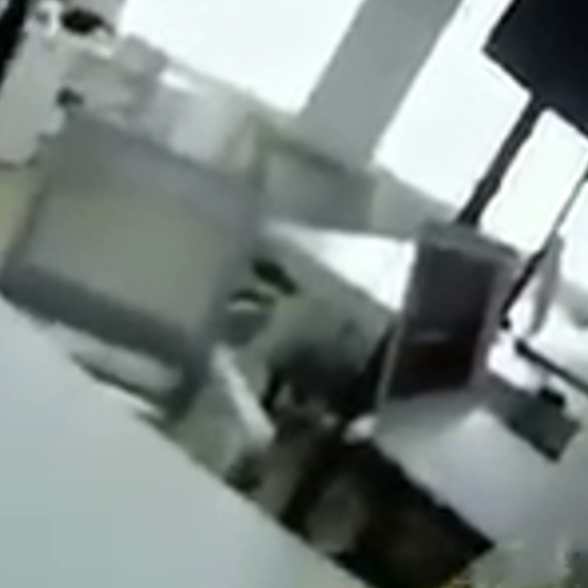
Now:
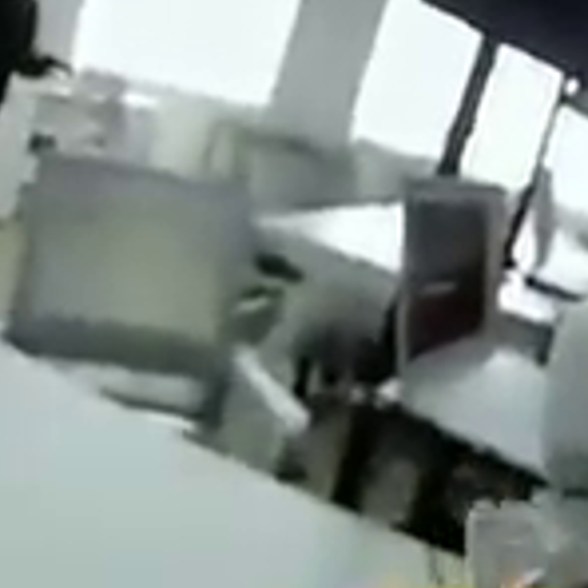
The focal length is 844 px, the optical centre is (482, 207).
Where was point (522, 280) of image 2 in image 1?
[513, 344]
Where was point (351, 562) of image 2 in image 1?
[291, 585]
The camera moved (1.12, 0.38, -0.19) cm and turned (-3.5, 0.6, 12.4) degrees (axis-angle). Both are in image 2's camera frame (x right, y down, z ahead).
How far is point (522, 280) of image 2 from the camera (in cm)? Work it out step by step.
Match in image 1: (513, 344)
Lens distortion: small
Corrected for the turn = (513, 344) rotated by (3.5, -0.6, -12.4) degrees = (527, 283)
Disparity in x = 527 - 522 = 5 px, too small to triangulate
Depth by eye: about 180.2 cm
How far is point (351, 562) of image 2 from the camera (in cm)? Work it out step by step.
Match in image 1: (291, 585)
Lens distortion: too large to triangulate
Depth by eye: about 72.8 cm
